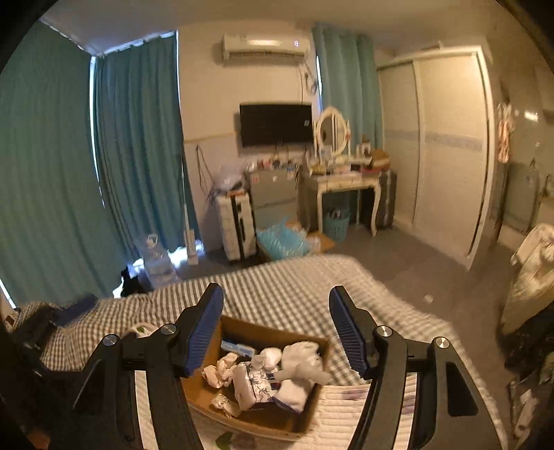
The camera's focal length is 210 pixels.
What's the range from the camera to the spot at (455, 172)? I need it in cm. 140
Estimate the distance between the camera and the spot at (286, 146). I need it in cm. 204
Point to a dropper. No dropper visible.
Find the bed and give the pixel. (305, 287)
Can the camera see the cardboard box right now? Yes.
